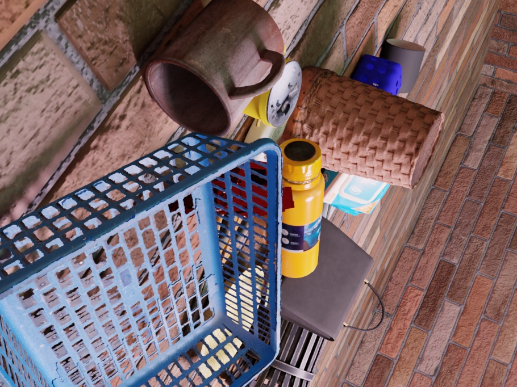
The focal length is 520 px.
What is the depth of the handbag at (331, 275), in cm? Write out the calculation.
Edge pixels: (344, 233), (298, 325)
Actual span across the view ≈ 18.1 cm
Span in the image = √((344 - 298)² + (325 - 233)²) = 103 px
Distance from the camera = focal length · actual span / span in the image = 520 · 18.1 / 103 = 91.4 cm
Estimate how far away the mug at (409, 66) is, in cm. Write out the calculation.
Edge pixels: (401, 39), (401, 93)
Actual span across the view ≈ 11.7 cm
Span in the image = 93 - 39 = 54 px
Distance from the camera = focal length · actual span / span in the image = 520 · 11.7 / 54 = 112.7 cm
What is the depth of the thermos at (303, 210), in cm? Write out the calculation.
Edge pixels: (302, 138), (303, 277)
Actual span across the view ≈ 20.8 cm
Span in the image = √((303 - 302)² + (277 - 138)²) = 139 px
Distance from the camera = focal length · actual span / span in the image = 520 · 20.8 / 139 = 77.8 cm
